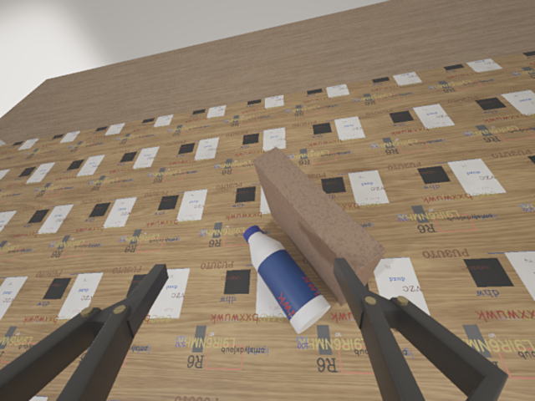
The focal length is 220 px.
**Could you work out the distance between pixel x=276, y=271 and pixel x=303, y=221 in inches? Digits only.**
4

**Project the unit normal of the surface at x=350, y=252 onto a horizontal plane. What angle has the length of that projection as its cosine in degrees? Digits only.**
90

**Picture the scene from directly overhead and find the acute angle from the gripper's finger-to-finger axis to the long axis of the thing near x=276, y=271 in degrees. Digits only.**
58

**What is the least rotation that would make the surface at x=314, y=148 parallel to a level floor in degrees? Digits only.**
0

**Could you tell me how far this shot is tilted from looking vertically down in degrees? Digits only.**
37

